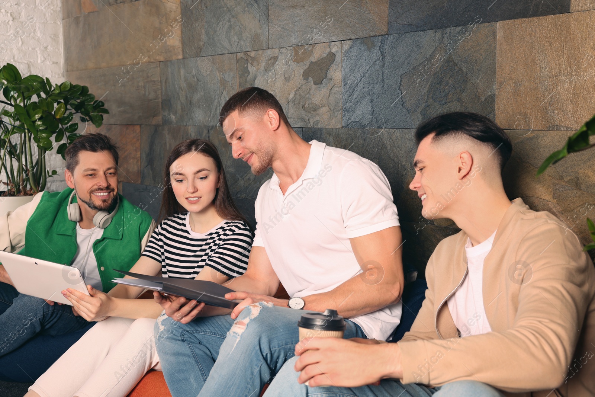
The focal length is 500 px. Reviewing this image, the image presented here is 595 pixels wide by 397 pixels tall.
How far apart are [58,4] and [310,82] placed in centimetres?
264

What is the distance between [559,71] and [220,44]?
1859 mm

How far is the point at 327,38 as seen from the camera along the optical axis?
239cm

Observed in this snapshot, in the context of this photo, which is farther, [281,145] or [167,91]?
[167,91]

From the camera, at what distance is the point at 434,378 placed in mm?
968

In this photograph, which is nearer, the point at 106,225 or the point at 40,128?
the point at 106,225

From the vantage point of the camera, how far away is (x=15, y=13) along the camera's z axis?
12.0 ft

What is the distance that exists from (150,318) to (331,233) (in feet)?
2.40

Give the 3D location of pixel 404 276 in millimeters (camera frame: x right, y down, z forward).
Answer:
(376, 275, 1771)

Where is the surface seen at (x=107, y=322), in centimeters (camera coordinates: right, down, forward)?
(-69, 45, 184)

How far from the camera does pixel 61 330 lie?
2.01m

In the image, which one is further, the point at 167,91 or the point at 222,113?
the point at 167,91

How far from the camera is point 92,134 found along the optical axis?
230 centimetres

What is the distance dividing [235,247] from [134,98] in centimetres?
198

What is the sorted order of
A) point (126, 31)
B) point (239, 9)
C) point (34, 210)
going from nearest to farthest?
point (34, 210)
point (239, 9)
point (126, 31)

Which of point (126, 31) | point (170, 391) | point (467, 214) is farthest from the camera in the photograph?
point (126, 31)

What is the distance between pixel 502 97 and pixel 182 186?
125 cm

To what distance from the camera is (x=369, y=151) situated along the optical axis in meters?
2.27

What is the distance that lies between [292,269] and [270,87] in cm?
122

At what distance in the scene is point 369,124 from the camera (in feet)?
7.42

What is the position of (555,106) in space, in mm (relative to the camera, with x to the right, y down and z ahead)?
(857, -305, 1671)

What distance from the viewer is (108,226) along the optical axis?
222 centimetres

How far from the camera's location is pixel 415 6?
205 cm
